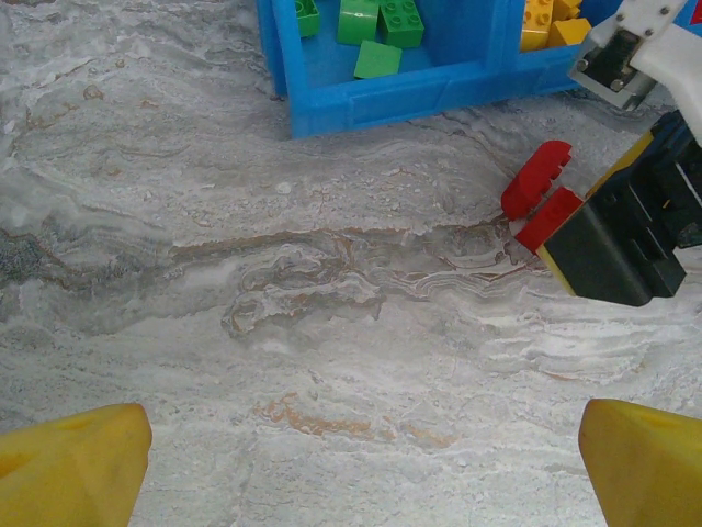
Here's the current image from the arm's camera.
To move the blue bin located at column 468, row 63 away from the middle of the image, do I slide it right or left?
right

Suppose each object is pasted where the other one was. Is the studded green brick located at column 354, row 24 now to the left or right of the red lego located at column 524, row 192?
right

Taking horizontal pixel position as a number rising toward the right, does the red lego located at column 524, row 192 score lower than the studded green brick located at column 354, row 24?
no

